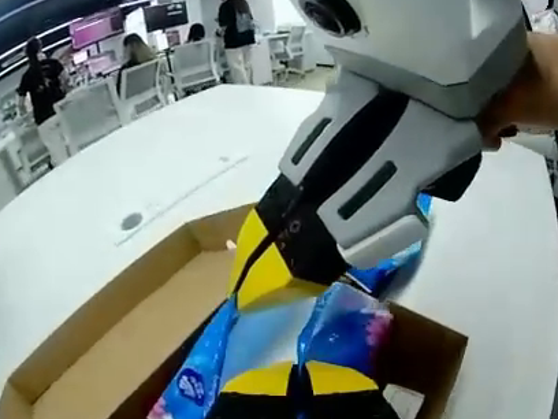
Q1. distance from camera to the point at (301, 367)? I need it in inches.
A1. 4.2 in

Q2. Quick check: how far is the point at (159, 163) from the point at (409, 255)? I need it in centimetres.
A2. 51.1 cm

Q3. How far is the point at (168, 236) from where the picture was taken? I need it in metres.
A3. 0.314 m

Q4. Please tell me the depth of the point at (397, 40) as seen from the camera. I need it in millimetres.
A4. 65 mm

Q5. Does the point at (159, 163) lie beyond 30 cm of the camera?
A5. yes

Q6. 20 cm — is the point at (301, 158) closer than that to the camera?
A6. yes

